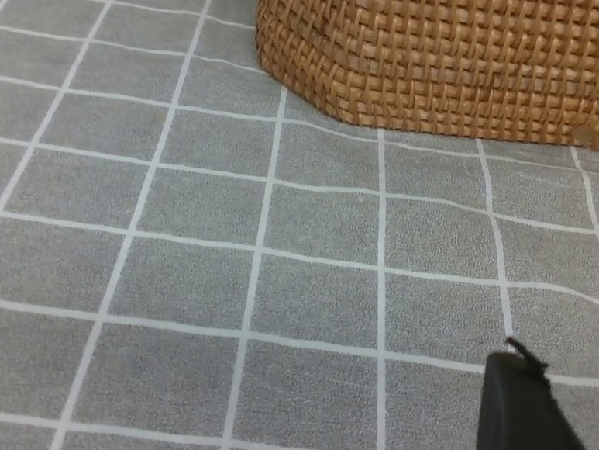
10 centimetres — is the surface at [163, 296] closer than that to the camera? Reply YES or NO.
NO
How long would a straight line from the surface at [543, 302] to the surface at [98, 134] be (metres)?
0.196 metres
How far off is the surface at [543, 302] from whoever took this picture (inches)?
10.5 inches
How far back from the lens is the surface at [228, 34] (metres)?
0.371 metres
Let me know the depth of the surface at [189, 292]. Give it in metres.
0.249 metres
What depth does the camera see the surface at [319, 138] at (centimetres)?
32.1 centimetres
